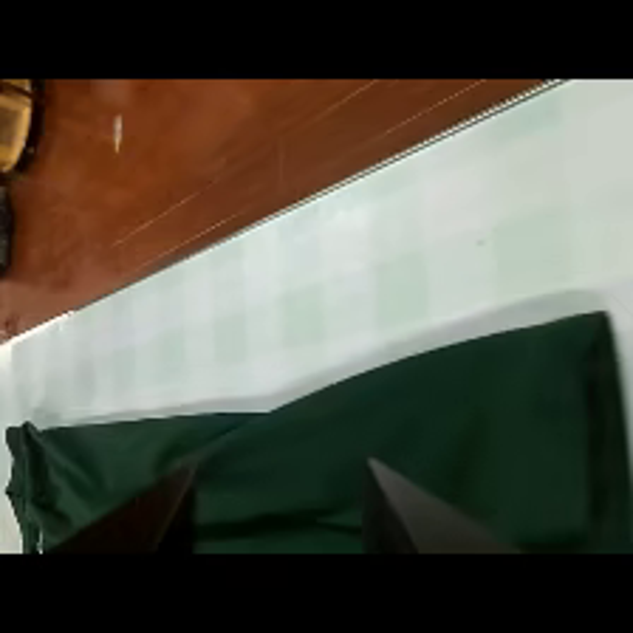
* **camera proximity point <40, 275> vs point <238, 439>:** point <238, 439>
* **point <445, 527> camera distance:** 6 inches
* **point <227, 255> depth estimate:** 19 inches
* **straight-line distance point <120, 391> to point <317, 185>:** 11 inches
